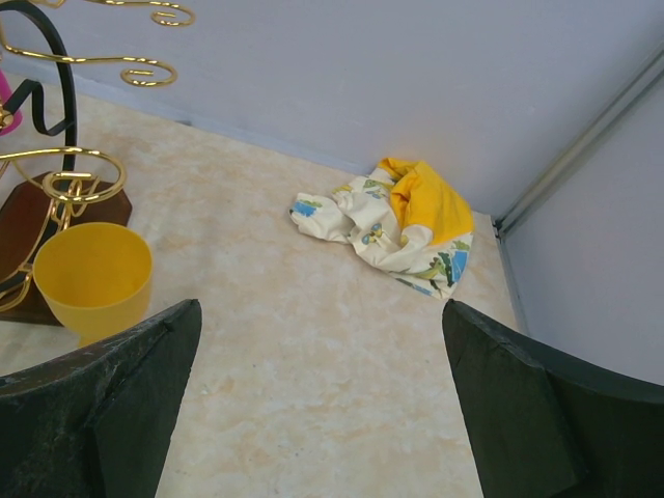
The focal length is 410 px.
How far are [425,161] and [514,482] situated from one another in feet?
2.322

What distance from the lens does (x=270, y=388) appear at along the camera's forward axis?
0.469 metres

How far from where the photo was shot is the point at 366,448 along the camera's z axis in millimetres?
462

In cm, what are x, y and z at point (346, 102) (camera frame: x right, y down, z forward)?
(2.4, -25.0, 67.7)

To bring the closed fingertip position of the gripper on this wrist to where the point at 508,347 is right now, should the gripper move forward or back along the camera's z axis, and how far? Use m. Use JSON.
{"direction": "back", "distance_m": 0.051}

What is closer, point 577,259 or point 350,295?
point 350,295

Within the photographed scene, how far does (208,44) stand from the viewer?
0.620 m

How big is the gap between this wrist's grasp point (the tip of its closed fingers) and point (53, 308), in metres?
0.260

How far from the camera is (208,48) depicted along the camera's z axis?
0.625 meters

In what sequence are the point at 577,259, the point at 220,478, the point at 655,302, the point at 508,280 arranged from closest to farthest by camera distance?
1. the point at 220,478
2. the point at 655,302
3. the point at 577,259
4. the point at 508,280

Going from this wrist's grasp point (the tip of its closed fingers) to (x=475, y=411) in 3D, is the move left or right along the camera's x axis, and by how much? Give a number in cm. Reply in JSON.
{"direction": "right", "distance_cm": 4.6}

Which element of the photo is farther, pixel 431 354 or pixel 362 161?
pixel 362 161

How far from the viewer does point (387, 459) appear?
461mm

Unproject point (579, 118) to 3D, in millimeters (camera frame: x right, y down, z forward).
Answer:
(410, -221, 667)

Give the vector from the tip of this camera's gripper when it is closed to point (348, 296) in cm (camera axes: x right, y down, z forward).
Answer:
(2.7, 4.2, 43.3)

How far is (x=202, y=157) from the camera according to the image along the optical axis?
65.9 centimetres

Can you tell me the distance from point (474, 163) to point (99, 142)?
2.073 ft

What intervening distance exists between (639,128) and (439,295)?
1.250ft

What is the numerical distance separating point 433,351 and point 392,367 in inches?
2.88

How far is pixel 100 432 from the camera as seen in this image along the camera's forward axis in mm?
83

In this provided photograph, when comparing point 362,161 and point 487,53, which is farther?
point 362,161

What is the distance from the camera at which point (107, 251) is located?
14.03 inches

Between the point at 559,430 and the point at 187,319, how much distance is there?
10.9 cm

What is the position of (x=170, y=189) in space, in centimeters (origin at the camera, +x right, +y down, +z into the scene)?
(-23.8, -9.3, 59.8)

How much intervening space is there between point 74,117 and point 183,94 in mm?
265

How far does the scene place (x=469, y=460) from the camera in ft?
1.611

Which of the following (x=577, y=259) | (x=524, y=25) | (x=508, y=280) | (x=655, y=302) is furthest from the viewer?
(x=508, y=280)
